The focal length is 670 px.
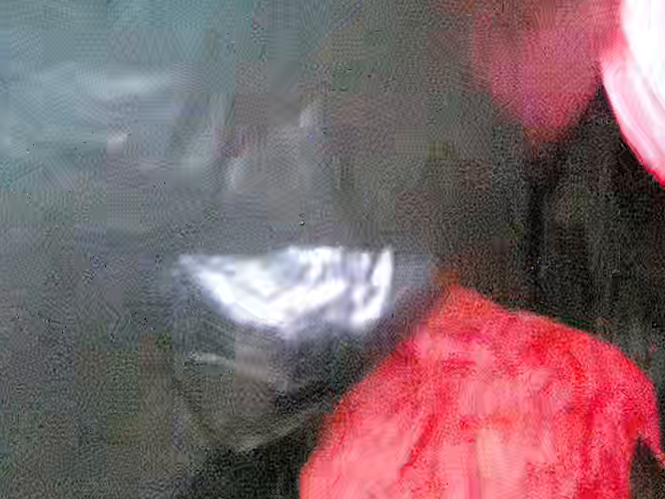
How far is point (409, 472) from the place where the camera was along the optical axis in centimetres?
8.1

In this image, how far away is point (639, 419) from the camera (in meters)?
0.09

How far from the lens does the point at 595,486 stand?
3.16 inches

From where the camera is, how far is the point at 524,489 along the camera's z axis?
0.08 meters

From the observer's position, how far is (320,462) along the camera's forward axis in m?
0.09

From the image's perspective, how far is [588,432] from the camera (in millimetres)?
84
